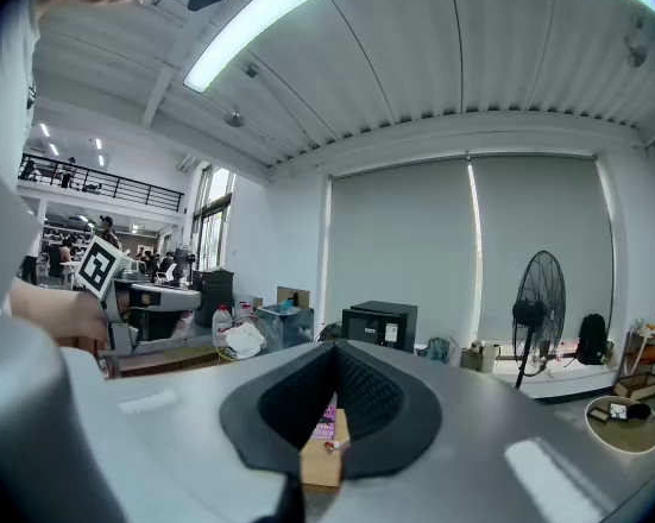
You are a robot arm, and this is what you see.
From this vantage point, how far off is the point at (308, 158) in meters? 2.16 m
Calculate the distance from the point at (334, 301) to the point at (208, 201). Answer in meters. 5.03 m
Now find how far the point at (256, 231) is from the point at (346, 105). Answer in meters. 2.22 m
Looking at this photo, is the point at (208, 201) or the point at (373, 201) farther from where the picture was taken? the point at (208, 201)
